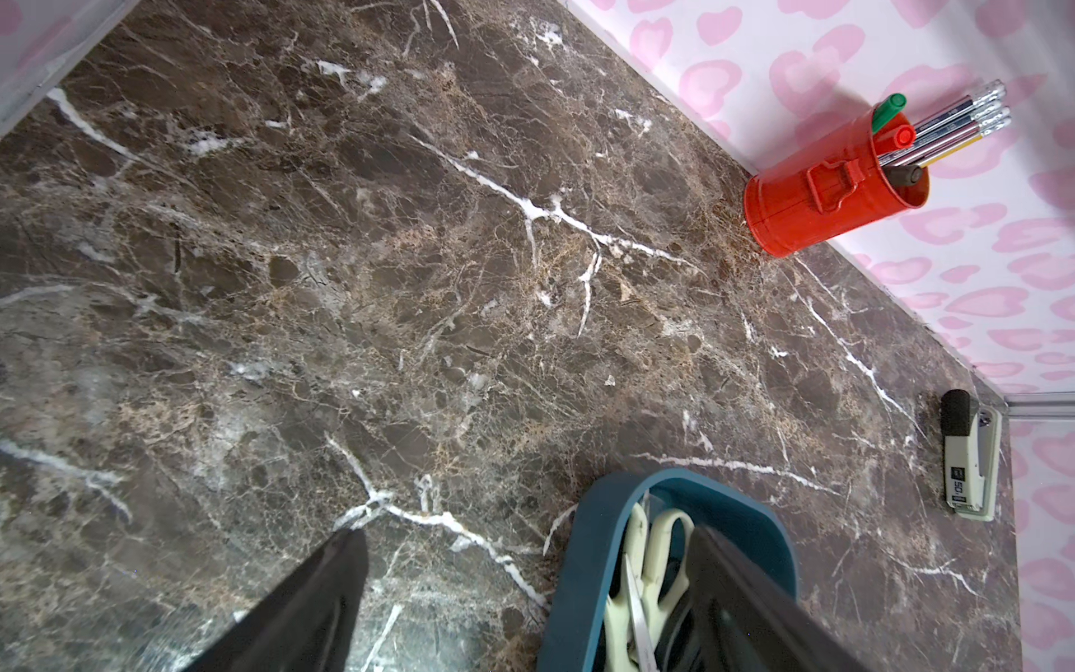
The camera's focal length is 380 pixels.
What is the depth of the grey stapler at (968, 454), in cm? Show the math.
Actual span ≈ 14.4 cm
Endpoints: (965, 517), (972, 398)
Apparent span = √((972 − 965)² + (517 − 398)²) = 119 px
Distance = focal length × actual span / apparent span = 380 × 14.4 / 119 = 46.0 cm
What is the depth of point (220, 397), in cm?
20.2
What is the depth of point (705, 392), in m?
0.34
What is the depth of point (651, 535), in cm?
26.6
